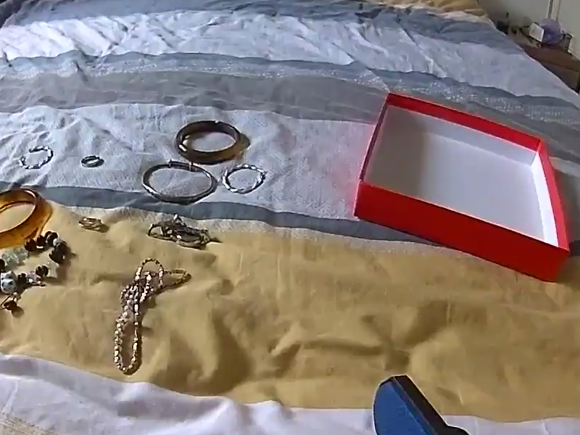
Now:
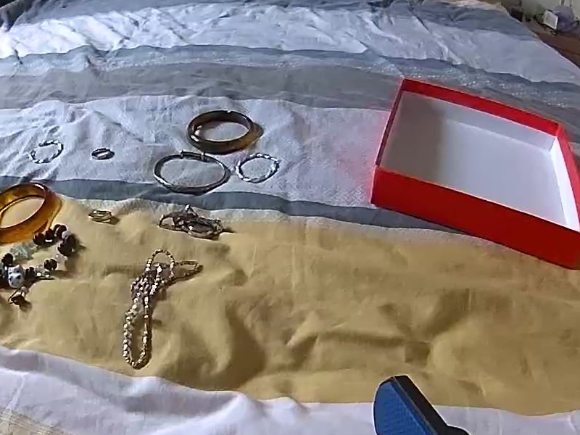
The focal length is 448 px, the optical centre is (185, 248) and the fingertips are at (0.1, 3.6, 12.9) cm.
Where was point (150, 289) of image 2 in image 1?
[139, 297]
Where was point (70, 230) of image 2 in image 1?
[61, 237]
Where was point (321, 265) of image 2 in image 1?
[306, 276]
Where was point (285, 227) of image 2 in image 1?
[270, 238]
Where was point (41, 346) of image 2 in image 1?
[34, 352]
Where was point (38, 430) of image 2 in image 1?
[33, 433]
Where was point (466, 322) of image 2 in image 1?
[445, 332]
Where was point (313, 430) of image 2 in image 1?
out of view
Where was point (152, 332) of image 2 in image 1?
[142, 339]
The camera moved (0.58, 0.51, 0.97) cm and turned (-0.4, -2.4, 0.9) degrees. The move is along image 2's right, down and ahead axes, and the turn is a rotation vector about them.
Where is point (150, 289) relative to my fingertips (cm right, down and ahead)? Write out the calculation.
Match in image 1: (139, 297)
Lens distortion: small
Without the rotation = (139, 297) rotated by (0.4, 2.4, -0.9) degrees = (159, 294)
Parallax in x = 159 − 150 = 9 px, too small to triangulate
Estimated depth ≈ 31.3 cm
Right of the camera = (x − centre x) × depth / focal length = (150 − 185) × 31.3 / 448 = -2.4 cm
Down from the camera = (y − centre y) × depth / focal length = (289 − 248) × 31.3 / 448 = 2.9 cm
From the fingertips = (right, down, depth) − fingertips = (-2.4, 2.9, 31.3) − (0.1, 3.6, 12.9) = (-2.5, -0.7, 18.4) cm
Is that point where the fingertips would close? no
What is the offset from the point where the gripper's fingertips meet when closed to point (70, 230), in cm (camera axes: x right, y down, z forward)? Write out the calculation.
Match in image 1: (61, 237)
Lens distortion: too large to triangulate
Estimated depth ≈ 36.7 cm
Right of the camera ≈ -9.6 cm
Down from the camera ≈ -1.5 cm
From the fingertips = (right, down, depth) − fingertips = (-9.6, -1.5, 36.7) − (0.1, 3.6, 12.9) = (-9.7, -5.1, 23.8) cm
Is that point where the fingertips would close? no
